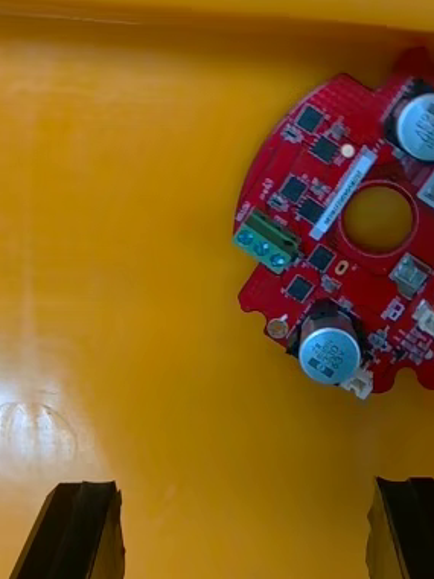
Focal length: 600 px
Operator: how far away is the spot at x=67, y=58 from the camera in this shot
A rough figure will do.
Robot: It's 6 inches away.
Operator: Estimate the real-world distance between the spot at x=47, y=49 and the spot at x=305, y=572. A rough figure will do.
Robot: approx 8 inches
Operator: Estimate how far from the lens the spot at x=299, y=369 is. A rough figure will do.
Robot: Depth: 7 inches.
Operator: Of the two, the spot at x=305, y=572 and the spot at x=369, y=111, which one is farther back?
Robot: That would be the spot at x=305, y=572.
